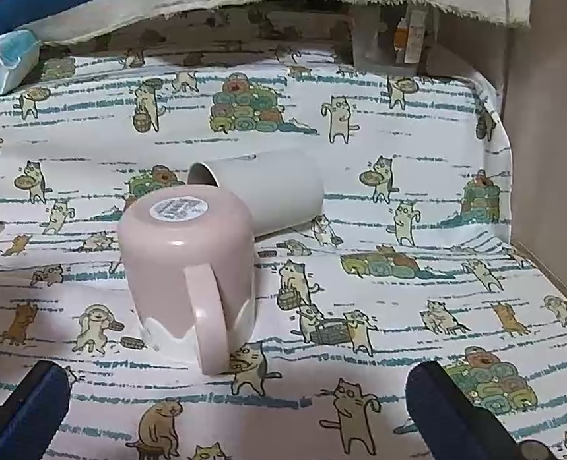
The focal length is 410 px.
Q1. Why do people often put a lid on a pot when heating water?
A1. A lid traps heat and steam, so the water boils faster.

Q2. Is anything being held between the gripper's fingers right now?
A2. No, nothing

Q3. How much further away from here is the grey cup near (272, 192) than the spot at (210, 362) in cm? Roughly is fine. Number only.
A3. 15

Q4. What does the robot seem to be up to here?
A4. Probably picking up or arranging cups

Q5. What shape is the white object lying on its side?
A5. Roughly cylindrical

